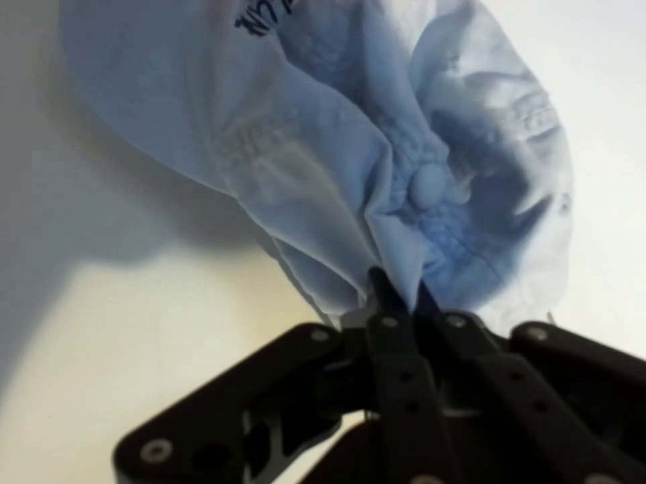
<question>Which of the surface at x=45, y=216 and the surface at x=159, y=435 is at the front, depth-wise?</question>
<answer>The surface at x=159, y=435.</answer>
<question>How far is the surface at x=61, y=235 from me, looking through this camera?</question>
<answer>23.3 centimeters.</answer>
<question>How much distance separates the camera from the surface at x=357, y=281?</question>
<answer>16.4 centimeters.</answer>
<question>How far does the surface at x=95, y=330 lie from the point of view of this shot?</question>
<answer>23.7 centimeters.</answer>
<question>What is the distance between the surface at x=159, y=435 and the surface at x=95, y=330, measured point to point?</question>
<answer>17.1 centimeters.</answer>
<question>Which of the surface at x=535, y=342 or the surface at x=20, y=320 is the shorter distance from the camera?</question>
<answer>The surface at x=535, y=342.</answer>
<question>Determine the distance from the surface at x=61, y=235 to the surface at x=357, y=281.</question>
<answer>15.4 centimeters.</answer>
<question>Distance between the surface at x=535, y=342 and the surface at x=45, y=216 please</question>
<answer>21.7 centimeters.</answer>
